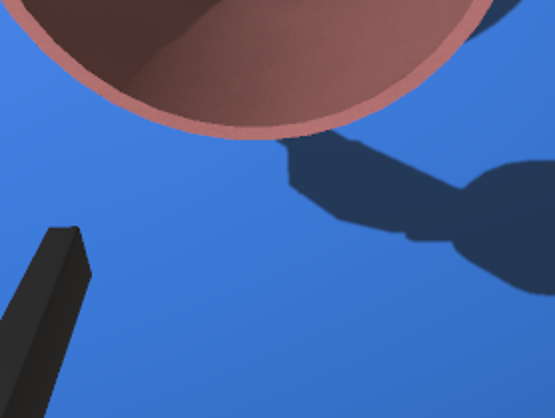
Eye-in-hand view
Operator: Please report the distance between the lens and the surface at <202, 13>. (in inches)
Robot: 5.7 inches, roughly.
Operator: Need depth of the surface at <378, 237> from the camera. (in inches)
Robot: About 9.6 inches from the camera.
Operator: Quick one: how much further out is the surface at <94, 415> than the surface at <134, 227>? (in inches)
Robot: About 3.6 inches.
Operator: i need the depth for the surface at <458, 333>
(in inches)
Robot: Looks like 11.1 inches.
